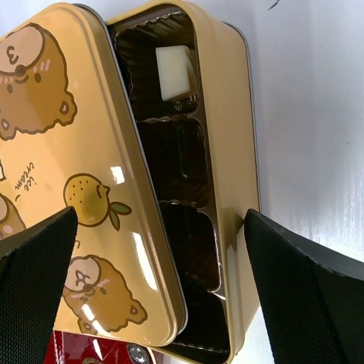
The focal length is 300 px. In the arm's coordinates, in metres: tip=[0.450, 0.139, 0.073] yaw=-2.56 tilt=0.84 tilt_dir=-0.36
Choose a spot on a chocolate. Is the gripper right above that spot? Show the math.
Chocolate: pixel (175, 70)
Going straight down, the gripper lands at: (159, 217)
Offset right in the image ≈ -0.003 m
Offset up in the image ≈ 0.072 m
Image right, in the arm's axes = (cos(yaw), sin(yaw)) = (cos(-2.56), sin(-2.56)) = (-0.836, -0.549)
Image up, in the arm's axes = (-sin(yaw), cos(yaw)) = (0.549, -0.836)
Move = offset right × image right + offset up × image up = -0.003 × (-0.836, -0.549) + 0.072 × (0.549, -0.836) = (0.042, -0.059) m
New position = tip + move = (0.450, 0.139) + (0.042, -0.059) = (0.492, 0.080) m
Length of the move = √(0.042² + (-0.059)²) = 0.072 m
Lined up (within 0.02 m)? 0.072 ≥ 0.02, so no
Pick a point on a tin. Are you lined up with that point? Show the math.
Tin: pixel (228, 114)
Going straight down, the gripper lands at: (159, 217)
Offset right in the image ≈ 0.029 m
Offset up in the image ≈ 0.051 m
Image right, in the arm's axes = (cos(yaw), sin(yaw)) = (cos(-2.56), sin(-2.56)) = (-0.836, -0.549)
Image up, in the arm's axes = (-sin(yaw), cos(yaw)) = (0.549, -0.836)
Move = offset right × image right + offset up × image up = 0.029 × (-0.836, -0.549) + 0.051 × (0.549, -0.836) = (0.004, -0.059) m
New position = tip + move = (0.450, 0.139) + (0.004, -0.059) = (0.454, 0.080) m
Length of the move = √(0.004² + (-0.059)²) = 0.059 m
Lined up (within 0.02 m)? 0.059 ≥ 0.02, so no
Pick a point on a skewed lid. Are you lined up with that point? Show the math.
Skewed lid: pixel (35, 151)
Going straight down, the gripper lands at: (159, 217)
Offset right in the image ≈ -0.064 m
Offset up in the image ≈ 0.031 m
Image right, in the arm's axes = (cos(yaw), sin(yaw)) = (cos(-2.56), sin(-2.56)) = (-0.836, -0.549)
Image up, in the arm's axes = (-sin(yaw), cos(yaw)) = (0.549, -0.836)
Move = offset right × image right + offset up × image up = -0.064 × (-0.836, -0.549) + 0.031 × (0.549, -0.836) = (0.071, 0.009) m
New position = tip + move = (0.450, 0.139) + (0.071, 0.009) = (0.521, 0.148) m
Length of the move = √(0.071² + 0.009²) = 0.072 m
Lined up (within 0.02 m)? 0.072 ≥ 0.02, so no
